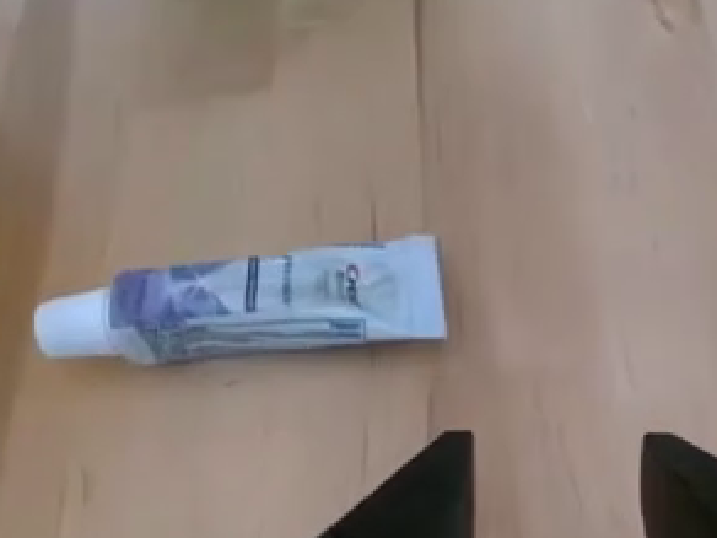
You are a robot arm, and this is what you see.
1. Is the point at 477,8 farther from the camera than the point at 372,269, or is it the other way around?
The point at 477,8.
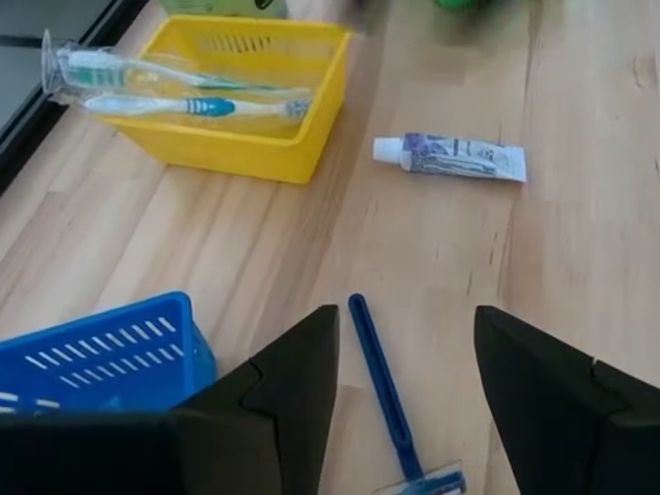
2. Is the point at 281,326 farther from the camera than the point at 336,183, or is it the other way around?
The point at 336,183.
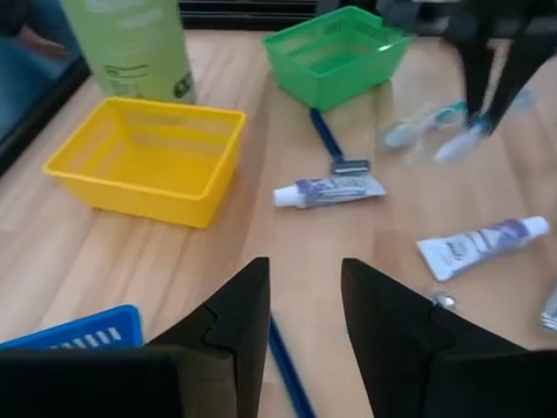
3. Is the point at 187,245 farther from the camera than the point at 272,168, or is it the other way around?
The point at 272,168.
